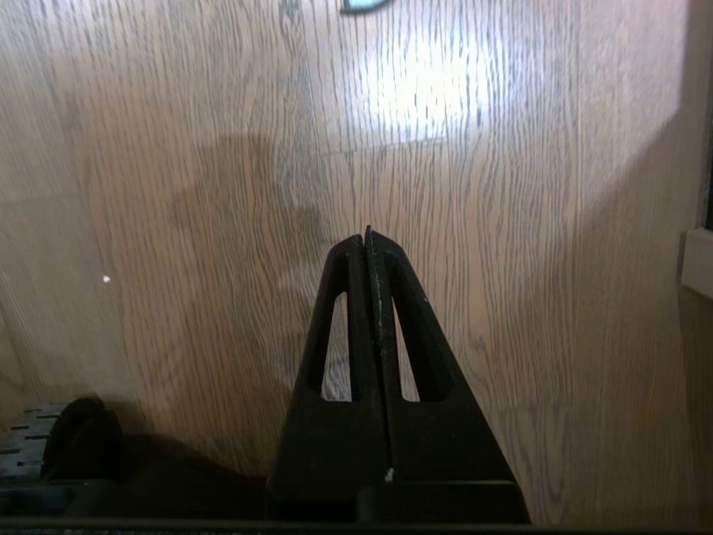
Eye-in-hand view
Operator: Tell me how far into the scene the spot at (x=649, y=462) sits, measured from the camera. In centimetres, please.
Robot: approximately 57.2 centimetres
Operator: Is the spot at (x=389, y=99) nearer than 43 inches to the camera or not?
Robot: yes
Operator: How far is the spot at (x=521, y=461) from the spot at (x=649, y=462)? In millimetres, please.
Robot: approximately 143 millimetres
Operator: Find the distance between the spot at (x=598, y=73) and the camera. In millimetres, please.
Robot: approximately 459 millimetres
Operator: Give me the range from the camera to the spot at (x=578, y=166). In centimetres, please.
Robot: approximately 48.6 centimetres
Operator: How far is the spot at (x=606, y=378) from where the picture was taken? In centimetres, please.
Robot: approximately 54.0 centimetres
